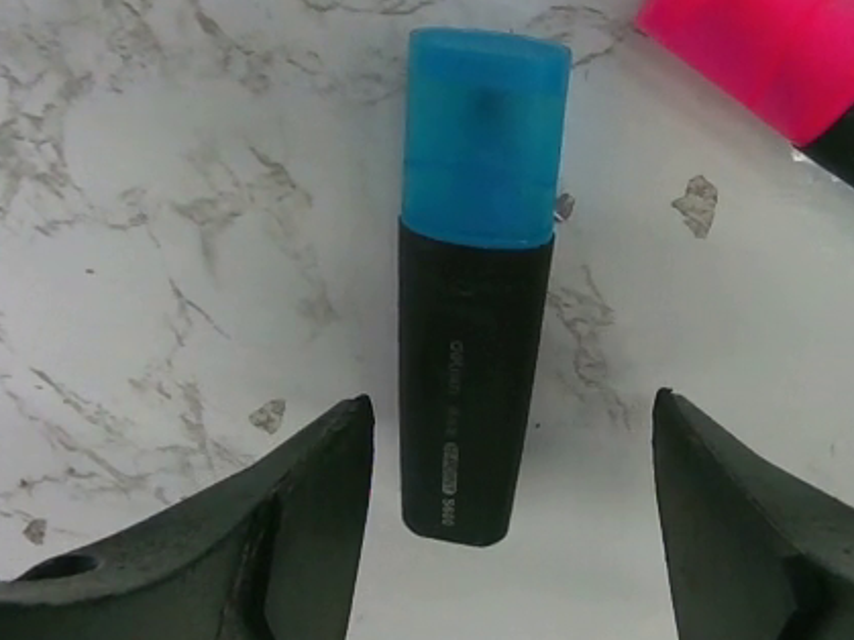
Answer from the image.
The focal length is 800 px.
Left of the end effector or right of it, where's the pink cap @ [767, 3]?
right
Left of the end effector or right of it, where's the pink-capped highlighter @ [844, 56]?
right
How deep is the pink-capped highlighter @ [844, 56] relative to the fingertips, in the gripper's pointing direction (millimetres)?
18 millimetres
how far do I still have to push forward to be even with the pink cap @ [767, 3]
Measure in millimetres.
23 millimetres
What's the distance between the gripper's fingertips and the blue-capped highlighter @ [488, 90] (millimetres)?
61 millimetres
